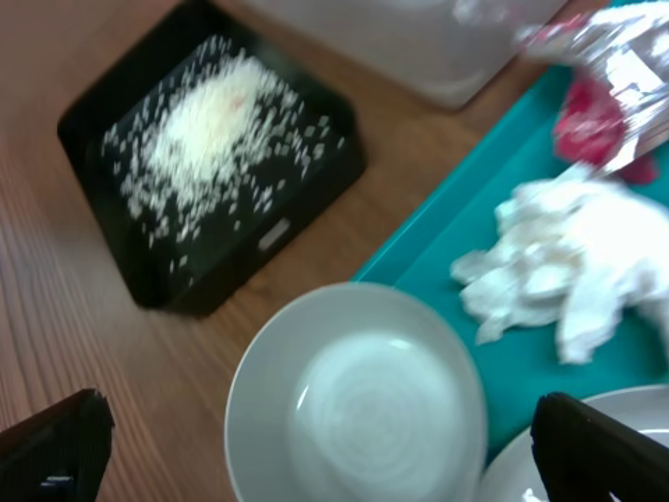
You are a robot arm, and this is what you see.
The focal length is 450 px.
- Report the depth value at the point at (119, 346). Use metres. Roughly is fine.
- The camera is 0.33m from the point at (119, 346).
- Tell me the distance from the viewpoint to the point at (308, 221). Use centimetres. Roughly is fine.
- Around 30cm.
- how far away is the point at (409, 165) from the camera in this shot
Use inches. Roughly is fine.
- About 12in from the camera.
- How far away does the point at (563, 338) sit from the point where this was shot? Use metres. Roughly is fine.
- The camera is 0.18m from the point at (563, 338).
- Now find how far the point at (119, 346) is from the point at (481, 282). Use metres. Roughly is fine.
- Approximately 0.26m.
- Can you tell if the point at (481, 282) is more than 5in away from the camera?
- yes
